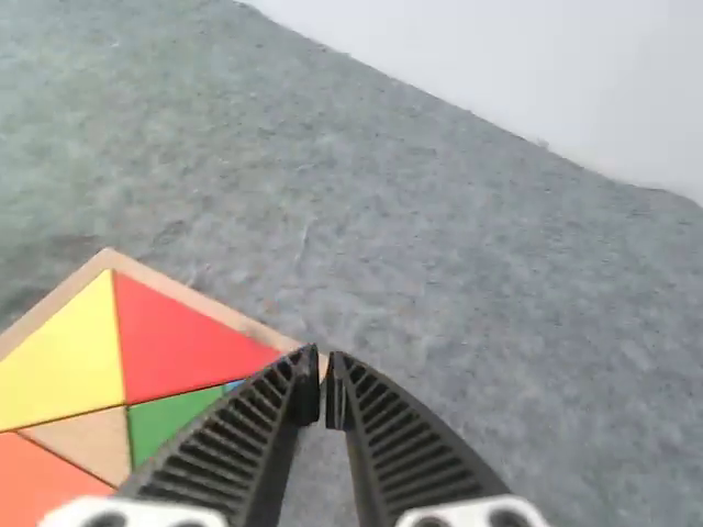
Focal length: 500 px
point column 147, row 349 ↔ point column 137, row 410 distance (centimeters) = 2.5
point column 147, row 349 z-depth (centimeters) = 21.0
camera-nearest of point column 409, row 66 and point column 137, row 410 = point column 137, row 410
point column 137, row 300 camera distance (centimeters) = 22.5
